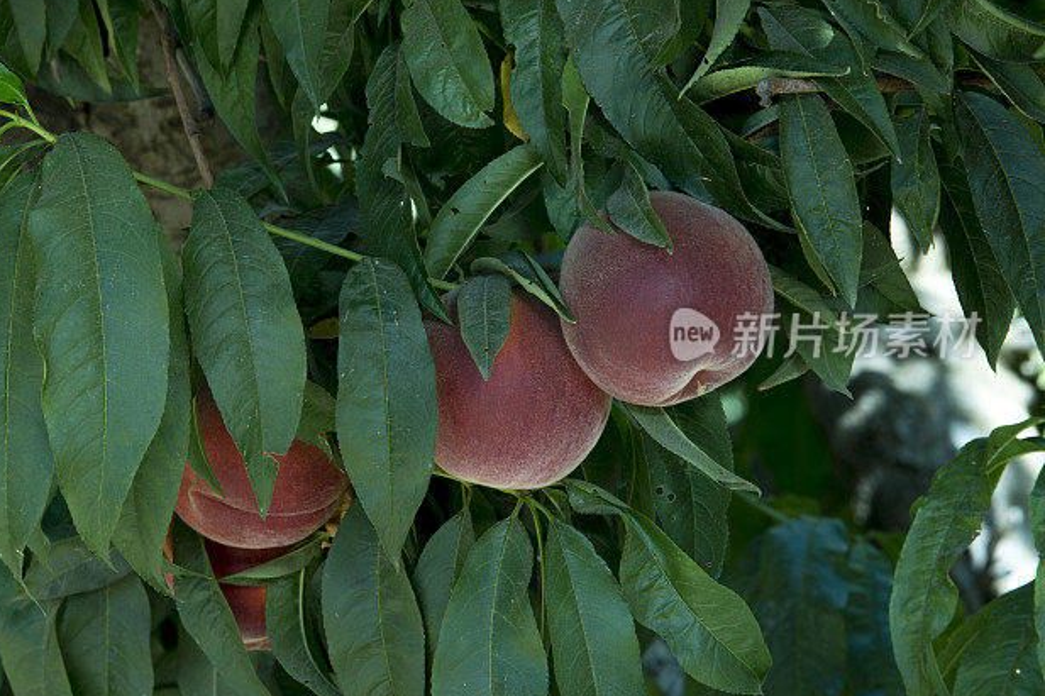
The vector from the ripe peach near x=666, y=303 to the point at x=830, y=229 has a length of 0.059 meters.
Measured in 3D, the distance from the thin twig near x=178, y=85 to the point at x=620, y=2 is 0.226 meters.
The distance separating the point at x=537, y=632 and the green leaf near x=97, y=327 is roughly 0.192 meters.
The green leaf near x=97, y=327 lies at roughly 0.641 meters from the camera.
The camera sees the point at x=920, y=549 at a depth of 0.763 meters.
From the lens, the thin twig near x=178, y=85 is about 0.860 meters away.
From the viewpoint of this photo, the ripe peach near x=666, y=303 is 0.710 meters away.
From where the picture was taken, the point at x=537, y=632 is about 0.722 meters away.
